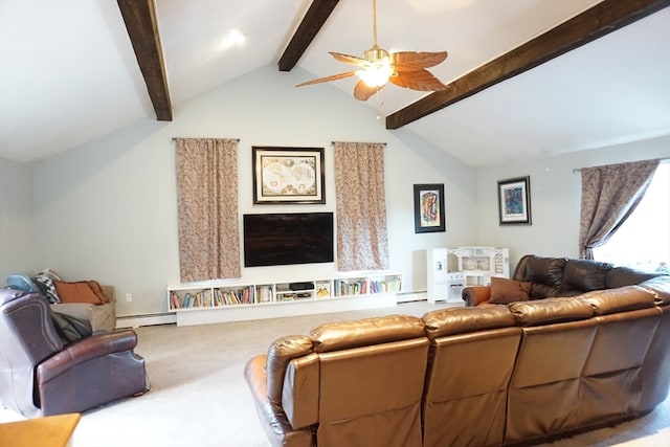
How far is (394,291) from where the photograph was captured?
6.55m

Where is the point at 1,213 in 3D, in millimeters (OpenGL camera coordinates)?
(-3682, 116, -4367)

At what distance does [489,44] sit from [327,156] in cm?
297

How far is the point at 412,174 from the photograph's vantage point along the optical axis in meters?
6.86

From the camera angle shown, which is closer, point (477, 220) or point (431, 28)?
point (431, 28)

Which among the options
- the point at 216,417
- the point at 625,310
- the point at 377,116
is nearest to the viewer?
the point at 625,310

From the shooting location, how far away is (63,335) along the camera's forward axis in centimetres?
308

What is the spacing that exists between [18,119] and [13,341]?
7.03 feet

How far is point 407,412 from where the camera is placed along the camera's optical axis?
212cm

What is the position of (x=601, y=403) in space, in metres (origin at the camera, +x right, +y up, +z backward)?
(1.74, -1.18, -2.58)

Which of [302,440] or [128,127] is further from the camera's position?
[128,127]

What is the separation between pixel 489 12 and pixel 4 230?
218 inches

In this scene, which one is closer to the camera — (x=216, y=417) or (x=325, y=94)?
(x=216, y=417)

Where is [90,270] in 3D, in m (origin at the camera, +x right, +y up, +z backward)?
(-3.35, -0.65, -5.42)

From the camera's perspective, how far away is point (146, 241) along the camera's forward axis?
5.61m

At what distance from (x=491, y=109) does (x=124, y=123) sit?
489 cm

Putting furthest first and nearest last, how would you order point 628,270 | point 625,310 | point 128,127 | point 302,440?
point 128,127
point 628,270
point 625,310
point 302,440

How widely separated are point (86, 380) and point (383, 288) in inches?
173

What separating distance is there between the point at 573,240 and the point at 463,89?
2623 millimetres

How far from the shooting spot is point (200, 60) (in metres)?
4.52

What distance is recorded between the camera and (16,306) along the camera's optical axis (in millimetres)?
2674

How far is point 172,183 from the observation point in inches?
224

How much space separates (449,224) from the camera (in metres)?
7.06
